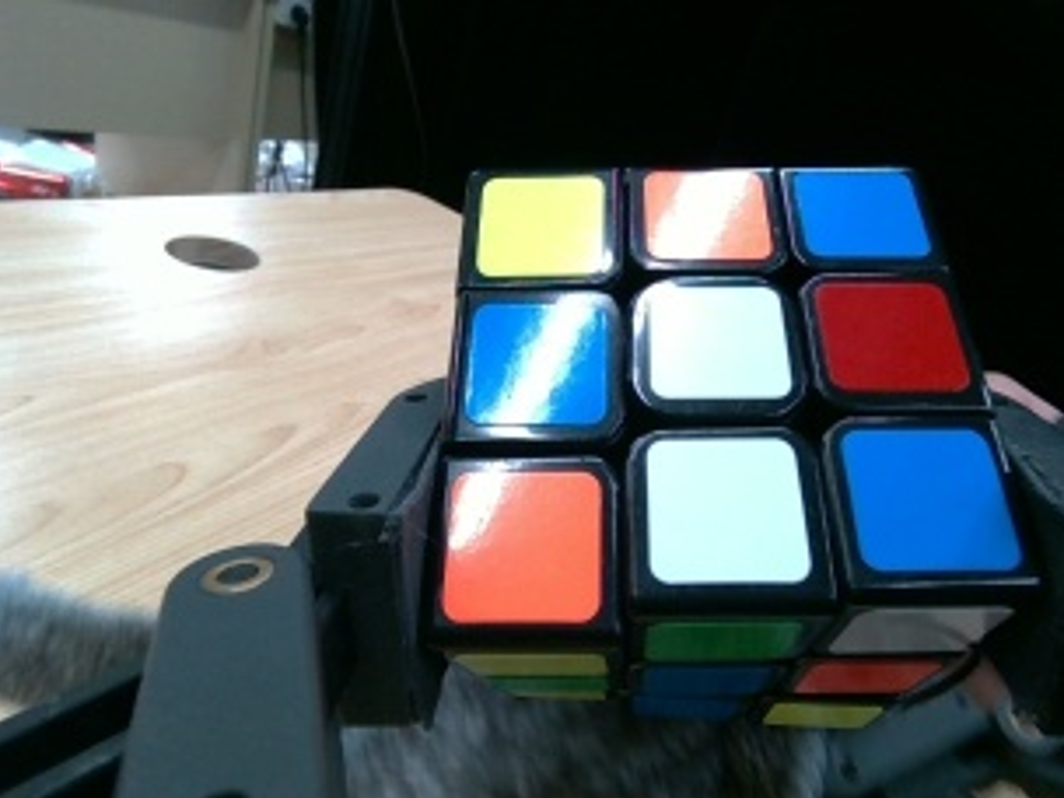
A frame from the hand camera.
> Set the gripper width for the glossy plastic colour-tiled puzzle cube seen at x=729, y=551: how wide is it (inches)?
Approx. 2.4 in
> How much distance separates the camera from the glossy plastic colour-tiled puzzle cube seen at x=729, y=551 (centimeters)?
Approx. 7.6 cm
